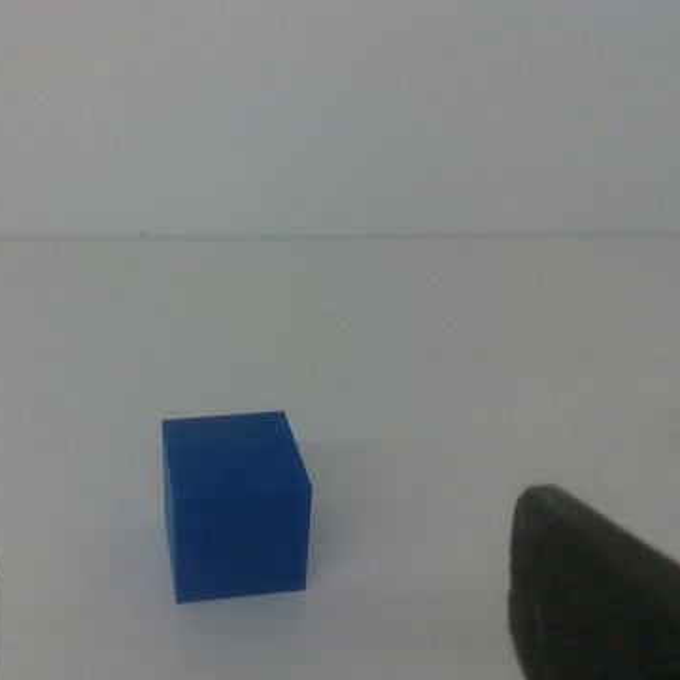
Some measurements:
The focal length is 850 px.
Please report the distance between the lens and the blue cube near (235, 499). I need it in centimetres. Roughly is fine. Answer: I'd estimate 31 cm.
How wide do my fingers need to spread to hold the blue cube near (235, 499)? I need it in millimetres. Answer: It measures about 53 mm.
